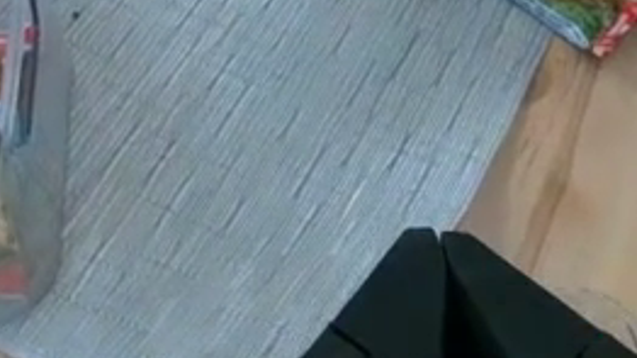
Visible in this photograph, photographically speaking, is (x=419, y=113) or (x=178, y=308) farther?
(x=419, y=113)

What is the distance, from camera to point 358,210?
379mm

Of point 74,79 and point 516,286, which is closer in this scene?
point 516,286

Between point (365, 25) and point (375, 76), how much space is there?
0.107 ft

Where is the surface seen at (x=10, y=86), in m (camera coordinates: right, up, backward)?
(-0.147, 0.045, -0.386)

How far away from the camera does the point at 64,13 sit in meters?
0.422

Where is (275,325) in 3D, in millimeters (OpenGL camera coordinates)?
(-18, -64, -357)

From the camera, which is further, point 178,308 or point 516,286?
point 178,308

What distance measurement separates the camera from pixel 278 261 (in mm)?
368

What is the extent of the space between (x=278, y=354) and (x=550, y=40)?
220mm

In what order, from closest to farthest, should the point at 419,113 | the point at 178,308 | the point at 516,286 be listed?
the point at 516,286, the point at 178,308, the point at 419,113

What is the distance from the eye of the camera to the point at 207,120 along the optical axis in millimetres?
398

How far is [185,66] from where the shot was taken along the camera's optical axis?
0.410m

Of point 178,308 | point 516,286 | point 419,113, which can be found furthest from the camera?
point 419,113

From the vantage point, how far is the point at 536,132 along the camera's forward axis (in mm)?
397

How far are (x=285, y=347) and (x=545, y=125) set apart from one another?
172mm

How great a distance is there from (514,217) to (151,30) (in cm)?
21.1

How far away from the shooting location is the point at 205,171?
38.6cm

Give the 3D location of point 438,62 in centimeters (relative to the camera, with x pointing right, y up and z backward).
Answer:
(6.4, 6.2, -41.3)

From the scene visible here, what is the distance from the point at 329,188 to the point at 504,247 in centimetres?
8.8

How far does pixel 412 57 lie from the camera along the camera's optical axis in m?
0.414

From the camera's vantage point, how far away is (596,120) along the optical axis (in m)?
0.400

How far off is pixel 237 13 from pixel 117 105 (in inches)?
3.17
